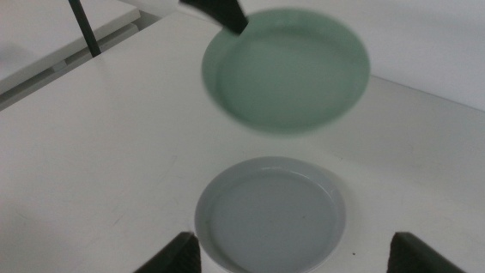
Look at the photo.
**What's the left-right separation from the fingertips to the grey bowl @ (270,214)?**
left 1.3 cm

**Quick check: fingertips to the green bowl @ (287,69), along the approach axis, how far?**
33.3 cm

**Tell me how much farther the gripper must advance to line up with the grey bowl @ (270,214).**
33.4 cm

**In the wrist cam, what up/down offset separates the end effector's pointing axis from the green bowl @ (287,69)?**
up 1.0 cm

